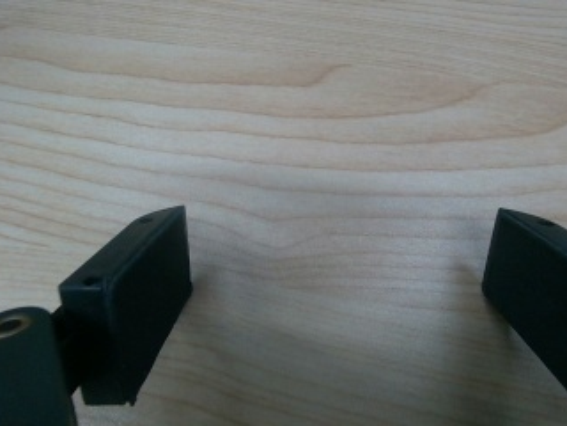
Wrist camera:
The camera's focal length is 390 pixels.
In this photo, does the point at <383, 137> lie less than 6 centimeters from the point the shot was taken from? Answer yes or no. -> no
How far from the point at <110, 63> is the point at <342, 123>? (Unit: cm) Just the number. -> 9.2
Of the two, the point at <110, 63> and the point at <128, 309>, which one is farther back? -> point at <110, 63>
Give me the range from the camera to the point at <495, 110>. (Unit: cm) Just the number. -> 13.2
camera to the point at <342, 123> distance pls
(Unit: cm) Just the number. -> 13.2
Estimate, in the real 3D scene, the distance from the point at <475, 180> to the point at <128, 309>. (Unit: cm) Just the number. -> 10.6
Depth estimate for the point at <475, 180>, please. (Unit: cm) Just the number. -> 12.0
